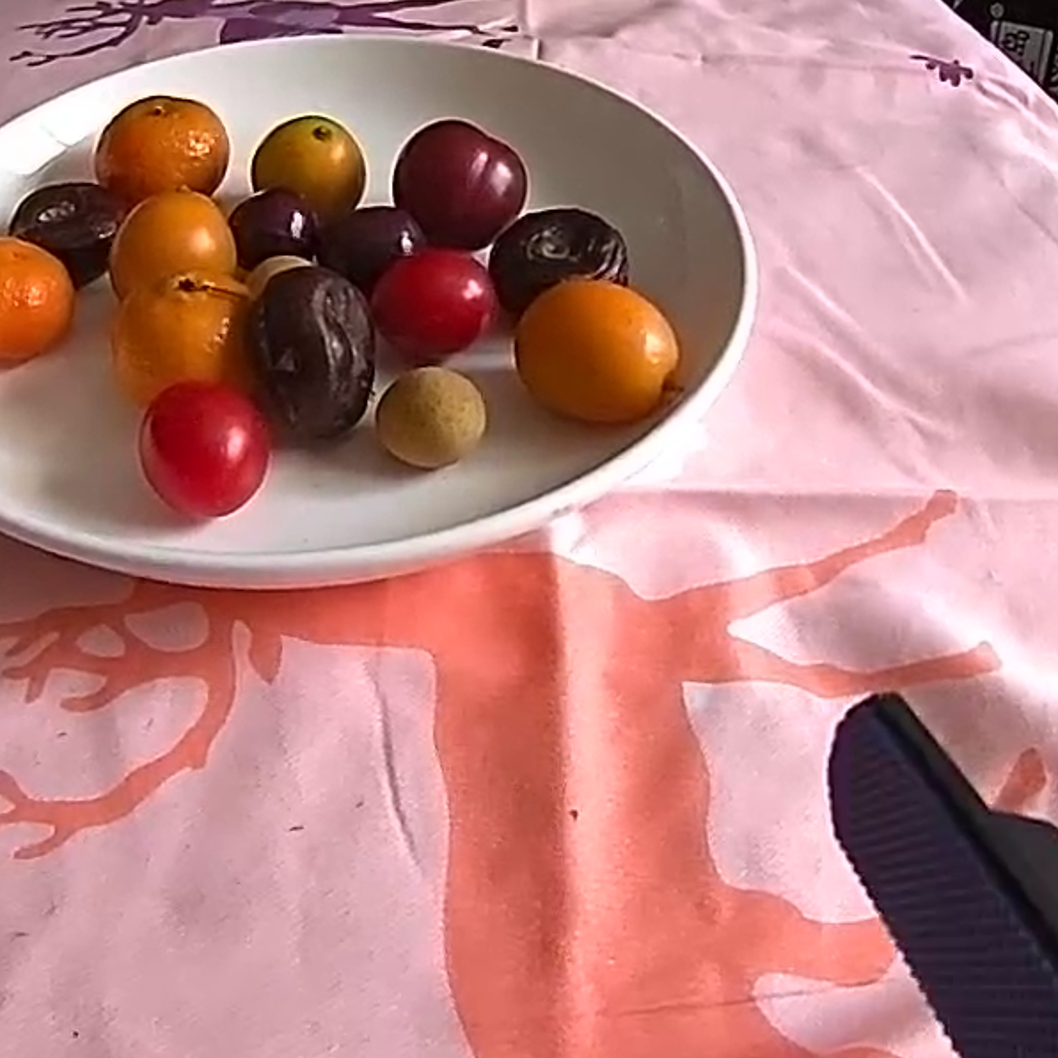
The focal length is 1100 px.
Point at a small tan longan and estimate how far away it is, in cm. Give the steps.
Pixel: (434, 416)
Endpoints: (375, 418), (487, 418)
Span in the image = 487 - 375 = 112 px
Physical span ≈ 2.7 cm
Distance = focal length × physical span / span in the image = 1100 × 2.7 / 112 = 26.5 cm
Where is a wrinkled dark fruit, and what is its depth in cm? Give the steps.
Pixel: (313, 350)
Endpoints: (293, 267), (335, 439)
Span in the image = √((335 - 293)² + (439 - 267)²) = 177 px
Physical span ≈ 4.3 cm
Distance = focal length × physical span / span in the image = 1100 × 4.3 / 177 = 26.7 cm
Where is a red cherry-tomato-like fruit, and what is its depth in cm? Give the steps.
Pixel: (203, 448)
Endpoints: (191, 382), (218, 517)
Span in the image = √((218 - 191)² + (517 - 382)²) = 138 px
Physical span ≈ 3.2 cm
Distance = focal length × physical span / span in the image = 1100 × 3.2 / 138 = 25.5 cm
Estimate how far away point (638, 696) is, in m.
0.223
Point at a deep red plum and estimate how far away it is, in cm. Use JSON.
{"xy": [460, 185], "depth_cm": 31.5}
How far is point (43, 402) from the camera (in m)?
0.293
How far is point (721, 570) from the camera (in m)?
0.247
